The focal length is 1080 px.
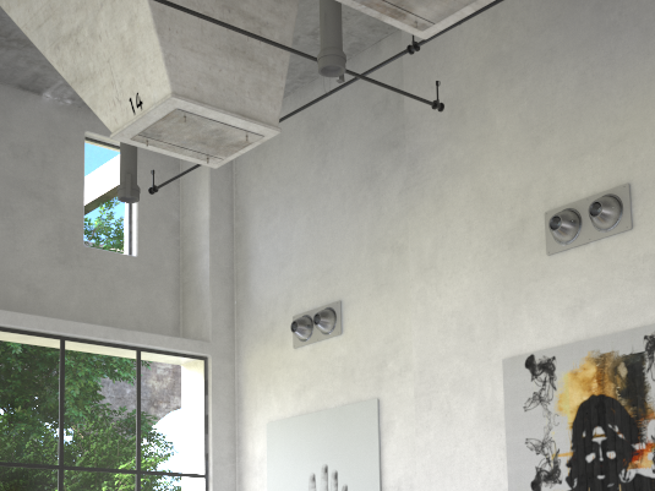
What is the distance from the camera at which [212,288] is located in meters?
16.1

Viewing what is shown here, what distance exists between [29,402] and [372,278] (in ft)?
71.6

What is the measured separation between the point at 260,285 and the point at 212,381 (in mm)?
1555

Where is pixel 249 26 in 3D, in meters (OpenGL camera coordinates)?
(-0.73, 2.02, -10.68)

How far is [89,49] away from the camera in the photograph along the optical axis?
10.8 m

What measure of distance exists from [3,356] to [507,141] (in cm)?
2493

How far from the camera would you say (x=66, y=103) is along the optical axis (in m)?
16.3

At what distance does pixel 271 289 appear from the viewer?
51.2 ft

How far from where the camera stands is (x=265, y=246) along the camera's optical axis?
15919mm

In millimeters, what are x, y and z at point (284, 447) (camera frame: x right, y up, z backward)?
(-596, -2763, -14636)

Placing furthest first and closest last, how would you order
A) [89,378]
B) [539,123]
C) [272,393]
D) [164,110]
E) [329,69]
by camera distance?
[89,378], [272,393], [539,123], [164,110], [329,69]

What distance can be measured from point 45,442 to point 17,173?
18.7 metres

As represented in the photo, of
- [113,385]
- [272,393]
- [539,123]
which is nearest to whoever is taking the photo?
[539,123]

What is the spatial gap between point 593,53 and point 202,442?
2700 centimetres

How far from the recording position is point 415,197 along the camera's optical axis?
12900 millimetres

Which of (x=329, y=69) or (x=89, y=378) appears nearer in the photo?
(x=329, y=69)

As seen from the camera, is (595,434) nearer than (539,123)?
Yes

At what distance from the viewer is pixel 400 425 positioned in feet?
42.6

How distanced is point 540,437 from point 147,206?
8106mm

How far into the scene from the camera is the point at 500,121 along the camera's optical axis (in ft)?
39.6

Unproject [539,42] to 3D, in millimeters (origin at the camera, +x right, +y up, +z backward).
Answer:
(2236, 2100, -11860)

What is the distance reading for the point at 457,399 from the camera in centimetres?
1172

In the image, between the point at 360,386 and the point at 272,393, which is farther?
the point at 272,393
